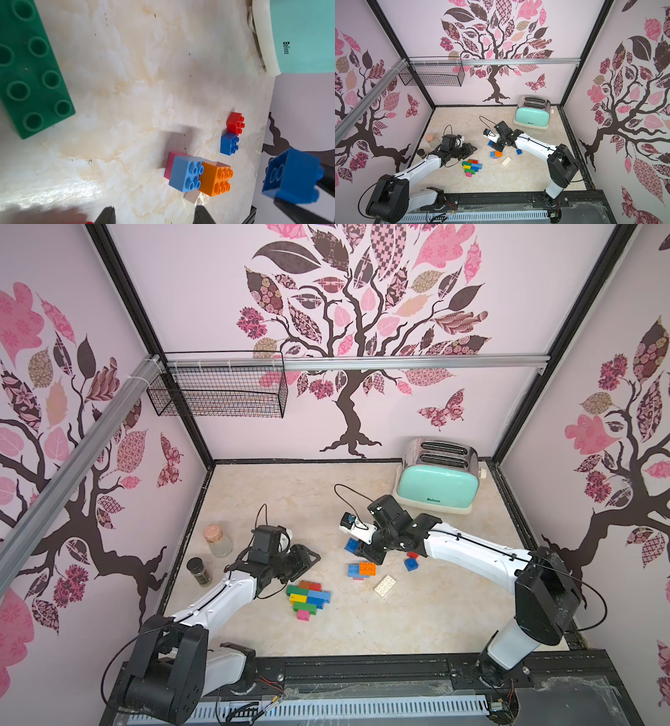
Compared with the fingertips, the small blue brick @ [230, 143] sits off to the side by 5.7 inches to the right.
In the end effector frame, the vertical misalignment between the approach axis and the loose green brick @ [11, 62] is 2.8 inches up.
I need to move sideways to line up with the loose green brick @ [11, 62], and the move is 2.5 inches to the left.
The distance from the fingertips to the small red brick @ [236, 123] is 11.8 inches.
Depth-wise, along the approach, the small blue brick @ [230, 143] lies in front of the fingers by 8.5 inches.
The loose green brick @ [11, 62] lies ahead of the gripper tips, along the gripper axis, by 0.9 inches.
